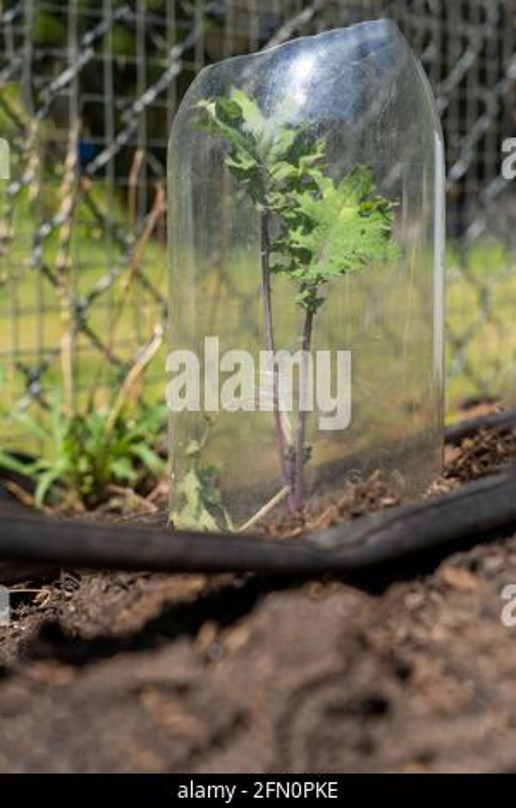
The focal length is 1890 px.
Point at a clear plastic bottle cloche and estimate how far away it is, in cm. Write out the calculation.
Position in the image: (305, 279)
Opposite edges: (281, 520), (329, 31)
Span in pixels = sqrt((329 - 281)**2 + (520 - 31)**2) = 491 px
Actual span ~ 19.6 cm
Depth = focal length * actual span / span in pixels = 1890 * 19.6 / 491 = 75.4 cm
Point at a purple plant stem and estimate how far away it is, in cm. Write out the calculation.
Position in the image: (272, 346)
Opposite edges: (262, 212), (293, 511)
Span in pixels = sqrt((293 - 262)**2 + (511 - 212)**2) = 301 px
Actual span ~ 11.9 cm
Depth = focal length * actual span / span in pixels = 1890 * 11.9 / 301 = 74.7 cm
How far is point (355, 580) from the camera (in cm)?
56.3
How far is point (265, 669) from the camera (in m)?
0.54
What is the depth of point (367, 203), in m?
0.71
